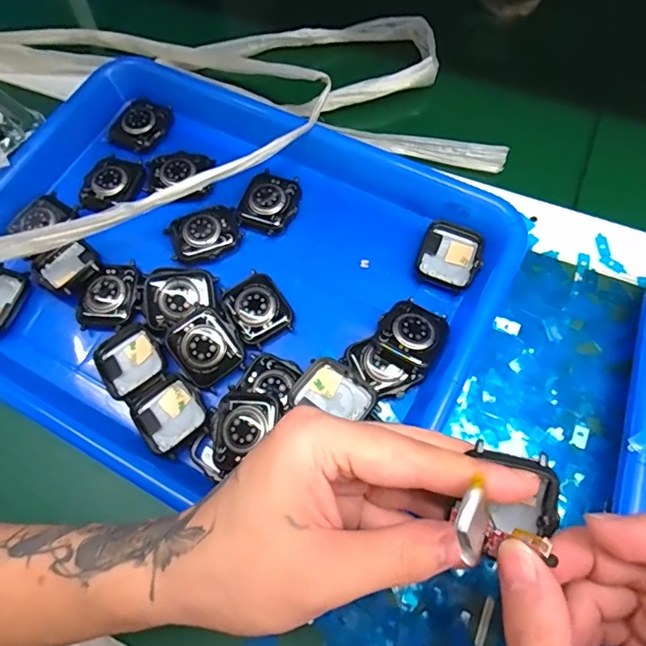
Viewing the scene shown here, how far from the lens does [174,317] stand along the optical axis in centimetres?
29.7

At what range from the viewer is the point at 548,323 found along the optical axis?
0.31 m

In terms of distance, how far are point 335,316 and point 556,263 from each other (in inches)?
5.84

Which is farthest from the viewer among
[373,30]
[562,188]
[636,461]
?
[562,188]

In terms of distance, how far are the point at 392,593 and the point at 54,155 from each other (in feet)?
1.18

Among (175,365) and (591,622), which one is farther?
(175,365)

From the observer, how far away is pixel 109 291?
31.5 cm

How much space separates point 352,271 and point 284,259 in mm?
46

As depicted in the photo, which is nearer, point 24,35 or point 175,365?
point 175,365

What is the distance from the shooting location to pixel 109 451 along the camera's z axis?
278 millimetres

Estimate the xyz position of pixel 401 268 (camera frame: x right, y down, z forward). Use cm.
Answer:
(5.1, -3.5, 31.8)

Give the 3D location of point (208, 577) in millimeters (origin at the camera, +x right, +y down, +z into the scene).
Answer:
(-41, 91, 176)

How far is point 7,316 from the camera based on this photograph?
0.32 metres

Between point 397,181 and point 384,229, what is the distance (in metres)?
0.04

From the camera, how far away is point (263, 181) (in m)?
0.34

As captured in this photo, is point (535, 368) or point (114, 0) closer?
point (535, 368)

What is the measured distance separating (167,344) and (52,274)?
0.11 metres

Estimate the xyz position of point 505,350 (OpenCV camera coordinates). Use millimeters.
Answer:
(110, 17, 299)

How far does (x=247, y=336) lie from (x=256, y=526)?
14.2 cm

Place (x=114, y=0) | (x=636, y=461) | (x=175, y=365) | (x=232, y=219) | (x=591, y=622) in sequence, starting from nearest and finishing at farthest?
(x=591, y=622)
(x=636, y=461)
(x=175, y=365)
(x=232, y=219)
(x=114, y=0)

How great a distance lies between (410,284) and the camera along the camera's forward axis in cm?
31.4

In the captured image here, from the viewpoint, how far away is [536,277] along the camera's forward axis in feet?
1.04

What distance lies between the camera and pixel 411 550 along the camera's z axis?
0.579 ft
